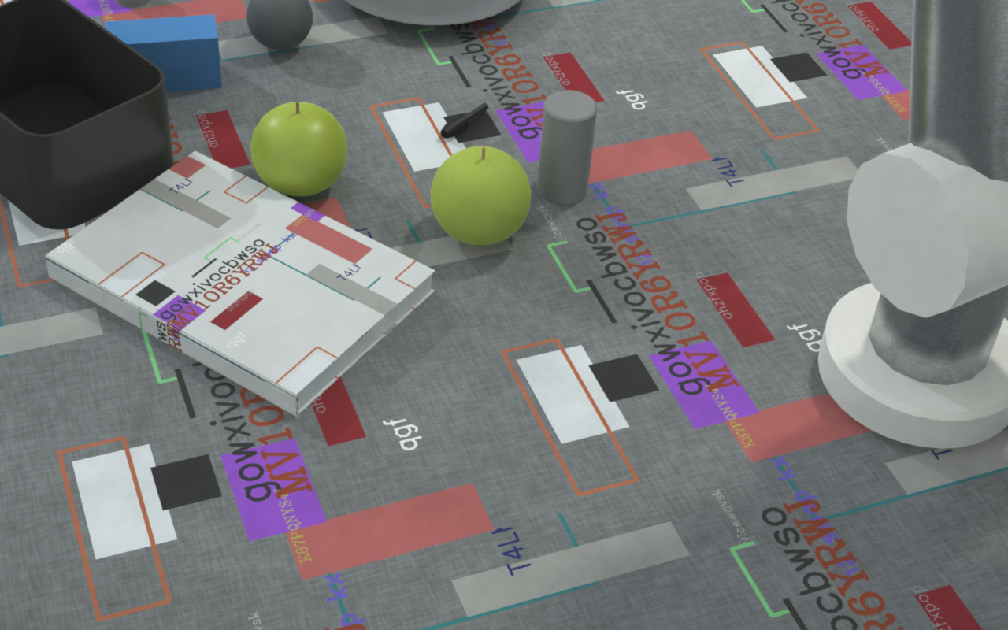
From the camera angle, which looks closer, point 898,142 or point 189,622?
point 189,622

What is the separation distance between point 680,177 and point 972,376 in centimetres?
31.0

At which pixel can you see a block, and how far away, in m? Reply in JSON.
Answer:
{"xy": [176, 48], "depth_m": 1.300}

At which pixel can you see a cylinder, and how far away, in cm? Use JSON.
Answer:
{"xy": [566, 146], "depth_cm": 120.7}

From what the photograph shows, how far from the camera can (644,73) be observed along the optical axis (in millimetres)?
1386

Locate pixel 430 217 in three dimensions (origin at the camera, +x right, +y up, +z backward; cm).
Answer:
(-5.7, 7.5, -122.5)

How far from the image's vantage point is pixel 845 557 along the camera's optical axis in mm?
1002

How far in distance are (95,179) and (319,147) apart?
0.17 metres

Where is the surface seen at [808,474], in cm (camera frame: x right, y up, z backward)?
(20.2, -10.6, -105.2)

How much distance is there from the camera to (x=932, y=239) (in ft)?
3.20

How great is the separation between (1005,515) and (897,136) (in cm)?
41.3

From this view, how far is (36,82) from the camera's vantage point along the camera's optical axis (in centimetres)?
131.5

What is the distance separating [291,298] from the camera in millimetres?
1119

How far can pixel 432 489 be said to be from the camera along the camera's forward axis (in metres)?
1.02

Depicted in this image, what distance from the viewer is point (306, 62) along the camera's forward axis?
1369mm

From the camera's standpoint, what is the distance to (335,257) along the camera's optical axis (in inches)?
45.40

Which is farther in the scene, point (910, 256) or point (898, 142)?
point (898, 142)

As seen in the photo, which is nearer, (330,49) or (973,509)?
(973,509)

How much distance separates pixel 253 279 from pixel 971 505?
1.693 feet
